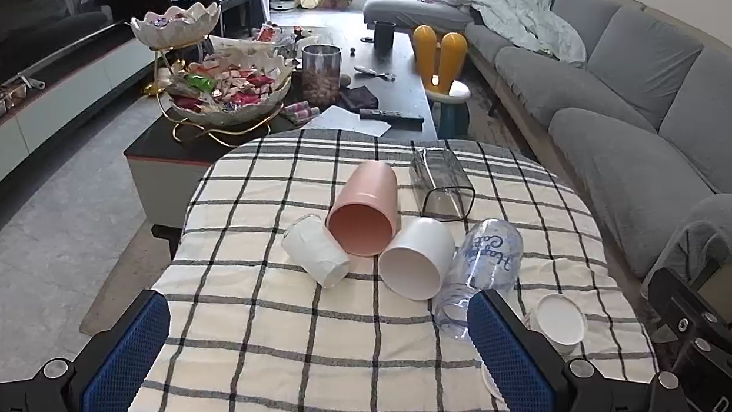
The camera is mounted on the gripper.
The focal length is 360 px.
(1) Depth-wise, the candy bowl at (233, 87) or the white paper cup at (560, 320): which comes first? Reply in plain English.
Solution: Measured from the camera, the closer of the candy bowl at (233, 87) and the white paper cup at (560, 320) is the white paper cup.
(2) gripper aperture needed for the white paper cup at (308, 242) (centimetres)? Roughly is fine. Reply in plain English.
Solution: The white paper cup at (308, 242) has a width of 4 cm.
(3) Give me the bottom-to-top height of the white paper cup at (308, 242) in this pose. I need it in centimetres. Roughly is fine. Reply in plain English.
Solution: The white paper cup at (308, 242) stands 5 cm high.
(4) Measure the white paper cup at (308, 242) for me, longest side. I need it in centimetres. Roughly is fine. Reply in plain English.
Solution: Taking its longest dimension, the white paper cup at (308, 242) measures about 8 cm.
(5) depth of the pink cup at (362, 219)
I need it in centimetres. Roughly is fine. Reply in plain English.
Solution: The camera is separated from the pink cup at (362, 219) by 38 cm.
